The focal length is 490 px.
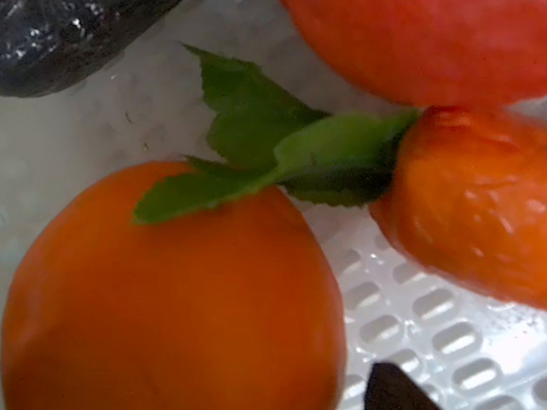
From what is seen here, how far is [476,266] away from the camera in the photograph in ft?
0.362

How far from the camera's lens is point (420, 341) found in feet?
0.497

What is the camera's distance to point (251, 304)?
9.1cm

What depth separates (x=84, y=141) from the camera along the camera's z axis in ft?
0.495

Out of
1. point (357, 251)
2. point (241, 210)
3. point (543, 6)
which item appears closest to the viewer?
point (543, 6)

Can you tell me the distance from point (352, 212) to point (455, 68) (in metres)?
0.067

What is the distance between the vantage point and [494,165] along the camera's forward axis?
10.3 centimetres

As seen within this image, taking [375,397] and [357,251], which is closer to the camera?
[375,397]

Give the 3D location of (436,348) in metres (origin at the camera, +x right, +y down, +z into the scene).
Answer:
(0.042, 0.034, 0.151)

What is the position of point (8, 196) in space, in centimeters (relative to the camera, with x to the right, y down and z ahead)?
(-7.7, -0.2, 13.1)

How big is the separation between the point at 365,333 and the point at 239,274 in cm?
7.2

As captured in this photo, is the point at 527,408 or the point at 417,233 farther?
the point at 527,408

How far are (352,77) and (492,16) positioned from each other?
0.084ft

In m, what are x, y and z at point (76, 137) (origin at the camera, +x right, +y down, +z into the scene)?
(-0.065, -0.020, 0.150)

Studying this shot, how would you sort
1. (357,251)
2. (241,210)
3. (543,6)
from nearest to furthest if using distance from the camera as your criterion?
(543,6), (241,210), (357,251)

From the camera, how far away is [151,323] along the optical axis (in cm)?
8.5

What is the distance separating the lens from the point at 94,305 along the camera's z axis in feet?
0.280

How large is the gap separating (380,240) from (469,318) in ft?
0.093

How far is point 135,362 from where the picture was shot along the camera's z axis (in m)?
0.085

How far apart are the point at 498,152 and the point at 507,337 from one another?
0.063 m

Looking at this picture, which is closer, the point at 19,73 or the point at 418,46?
the point at 418,46

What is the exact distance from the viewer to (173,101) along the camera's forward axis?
146mm
